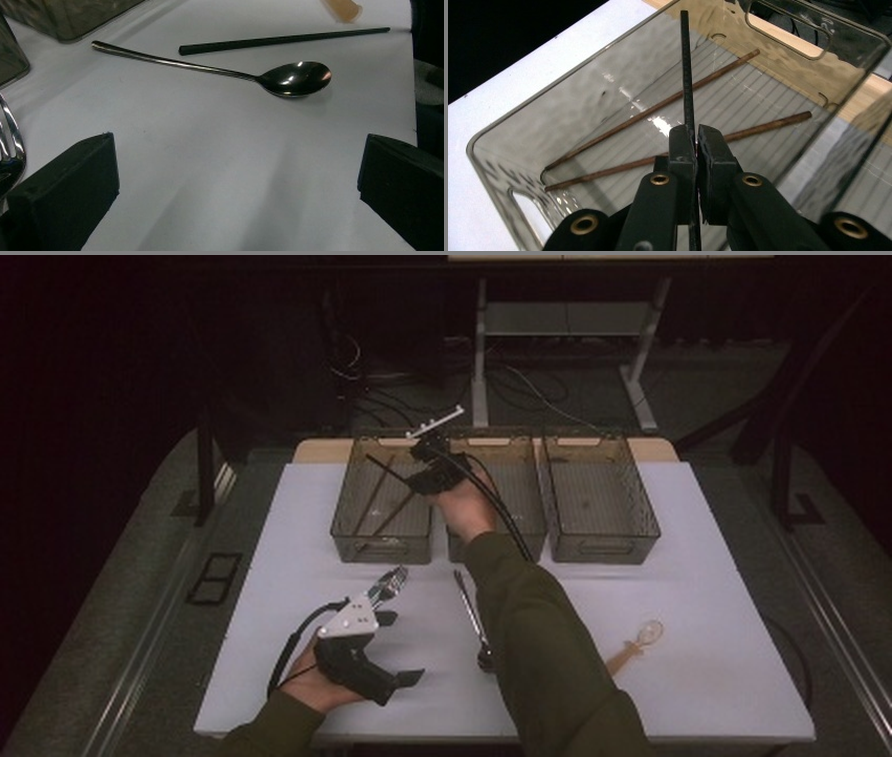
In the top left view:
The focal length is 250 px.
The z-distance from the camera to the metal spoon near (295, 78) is 18.4 centimeters.
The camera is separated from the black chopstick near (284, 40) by 23.6 centimeters.
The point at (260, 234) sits 12.5 centimeters from the camera.
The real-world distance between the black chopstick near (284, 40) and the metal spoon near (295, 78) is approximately 7.1 centimeters.
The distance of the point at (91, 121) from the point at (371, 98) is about 21.1 centimeters.
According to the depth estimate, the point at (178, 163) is 14.3 centimeters from the camera.
